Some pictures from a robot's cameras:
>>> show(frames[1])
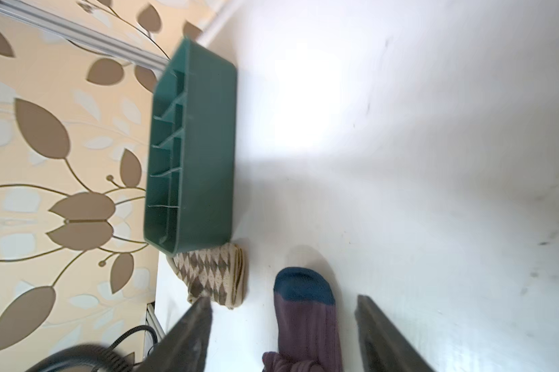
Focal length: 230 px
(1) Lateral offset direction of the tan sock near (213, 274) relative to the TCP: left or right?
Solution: left
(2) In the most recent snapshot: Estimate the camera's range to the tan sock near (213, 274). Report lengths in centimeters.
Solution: 37.6
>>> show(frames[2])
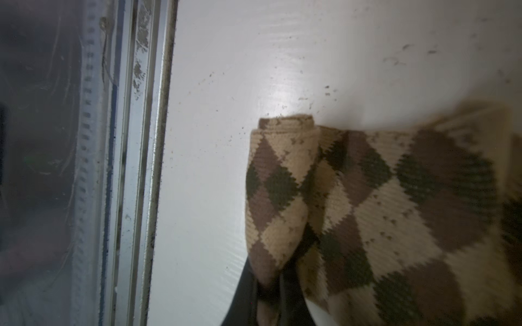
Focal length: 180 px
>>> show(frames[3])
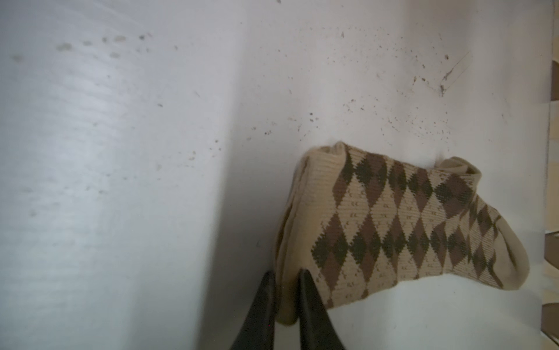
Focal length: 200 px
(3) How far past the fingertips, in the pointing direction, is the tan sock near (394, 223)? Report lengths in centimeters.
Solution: 4.2
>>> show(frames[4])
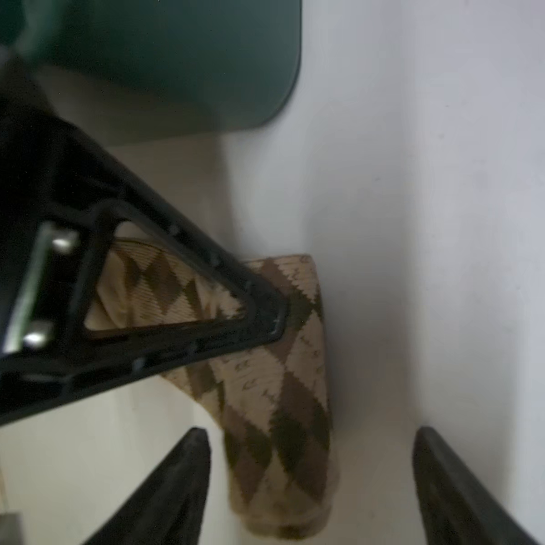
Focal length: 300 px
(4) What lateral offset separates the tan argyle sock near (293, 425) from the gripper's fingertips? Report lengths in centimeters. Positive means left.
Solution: 0.6
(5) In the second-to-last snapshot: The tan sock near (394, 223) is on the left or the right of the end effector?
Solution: right
